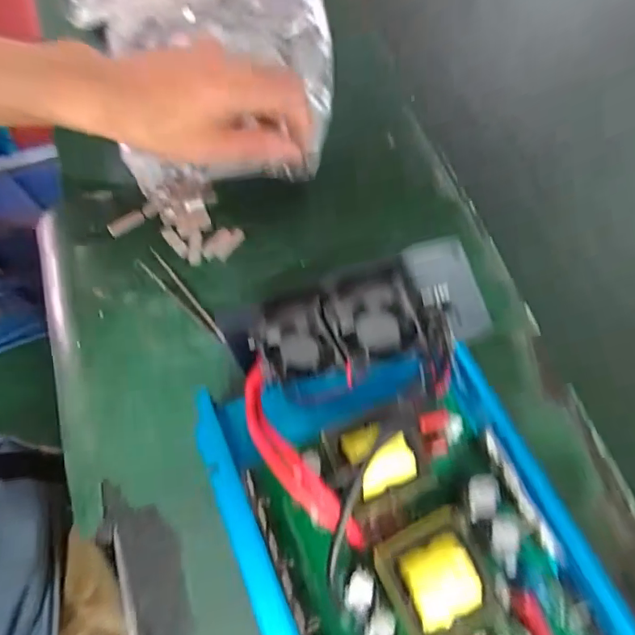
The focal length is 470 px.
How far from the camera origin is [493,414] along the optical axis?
236 mm

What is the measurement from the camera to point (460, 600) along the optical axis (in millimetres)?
207

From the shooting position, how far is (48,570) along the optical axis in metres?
0.350

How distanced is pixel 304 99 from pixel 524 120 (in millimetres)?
700

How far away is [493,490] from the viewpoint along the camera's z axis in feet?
0.718

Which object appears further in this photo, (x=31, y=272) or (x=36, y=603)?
(x=31, y=272)

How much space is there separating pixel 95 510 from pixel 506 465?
233 mm

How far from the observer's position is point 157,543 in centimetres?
26.5

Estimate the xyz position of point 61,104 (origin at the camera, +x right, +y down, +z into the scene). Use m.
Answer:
(-0.153, -0.127, 0.278)

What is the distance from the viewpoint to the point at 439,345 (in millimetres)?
239

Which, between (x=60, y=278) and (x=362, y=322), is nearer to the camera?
(x=362, y=322)

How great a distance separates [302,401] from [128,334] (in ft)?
0.420

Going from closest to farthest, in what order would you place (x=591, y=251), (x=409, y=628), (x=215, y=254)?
(x=409, y=628)
(x=215, y=254)
(x=591, y=251)

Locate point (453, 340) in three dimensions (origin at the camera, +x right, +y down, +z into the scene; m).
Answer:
(0.068, 0.012, 0.234)

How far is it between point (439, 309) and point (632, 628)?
0.541 ft

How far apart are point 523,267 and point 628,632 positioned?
39.30 inches

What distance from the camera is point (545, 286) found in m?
1.122

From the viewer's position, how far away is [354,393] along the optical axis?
0.870ft

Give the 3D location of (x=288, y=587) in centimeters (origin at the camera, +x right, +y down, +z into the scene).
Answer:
(-1.3, 12.6, 21.8)

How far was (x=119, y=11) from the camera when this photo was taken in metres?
0.392

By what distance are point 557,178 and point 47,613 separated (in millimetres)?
1100

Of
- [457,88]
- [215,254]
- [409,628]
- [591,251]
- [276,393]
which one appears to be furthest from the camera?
[591,251]

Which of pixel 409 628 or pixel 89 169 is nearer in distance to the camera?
pixel 409 628
